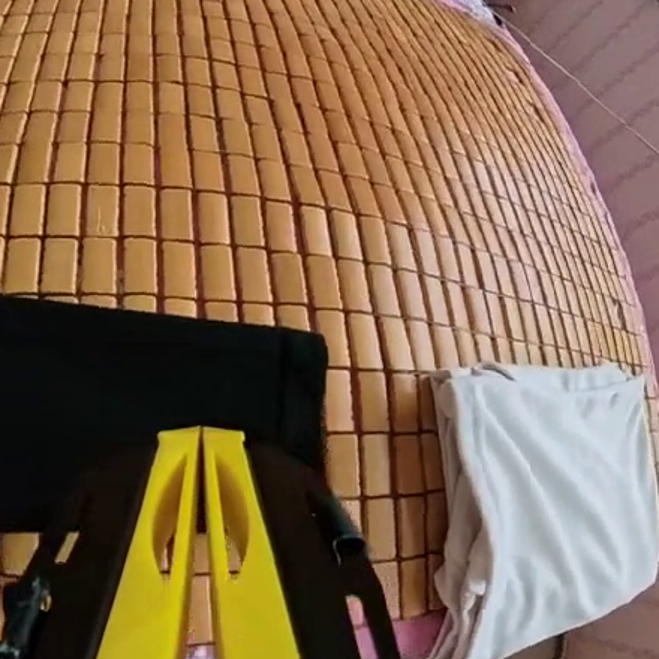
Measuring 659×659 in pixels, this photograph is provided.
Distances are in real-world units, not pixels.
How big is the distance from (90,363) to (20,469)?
68 mm

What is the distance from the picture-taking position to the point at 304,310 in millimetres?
264

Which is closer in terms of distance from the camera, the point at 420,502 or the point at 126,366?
the point at 126,366

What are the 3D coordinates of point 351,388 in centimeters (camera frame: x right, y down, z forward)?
(1.4, 3.5, 26.0)

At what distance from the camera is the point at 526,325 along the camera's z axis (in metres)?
0.37

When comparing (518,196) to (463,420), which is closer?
(463,420)

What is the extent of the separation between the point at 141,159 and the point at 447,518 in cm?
31.0

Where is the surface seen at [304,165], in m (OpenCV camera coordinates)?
(-0.013, -0.123, 0.313)

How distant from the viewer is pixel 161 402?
0.672 feet

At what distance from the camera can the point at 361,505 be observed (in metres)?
0.24

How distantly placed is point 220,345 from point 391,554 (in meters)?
0.16

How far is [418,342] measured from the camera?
29.6cm

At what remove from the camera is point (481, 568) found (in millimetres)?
222

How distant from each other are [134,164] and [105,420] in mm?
170

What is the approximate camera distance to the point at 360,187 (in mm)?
326

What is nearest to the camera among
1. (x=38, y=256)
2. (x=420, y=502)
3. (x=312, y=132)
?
(x=38, y=256)

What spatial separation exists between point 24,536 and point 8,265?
15.4 centimetres

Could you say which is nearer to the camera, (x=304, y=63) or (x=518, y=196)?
(x=304, y=63)

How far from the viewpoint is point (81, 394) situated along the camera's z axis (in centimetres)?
18.6

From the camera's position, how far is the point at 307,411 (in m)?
0.24

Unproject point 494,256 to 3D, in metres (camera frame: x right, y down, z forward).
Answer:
(0.150, -0.069, 0.380)

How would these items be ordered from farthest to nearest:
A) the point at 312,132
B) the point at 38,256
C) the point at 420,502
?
the point at 312,132 > the point at 420,502 > the point at 38,256

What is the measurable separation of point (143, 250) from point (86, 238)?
0.115 ft
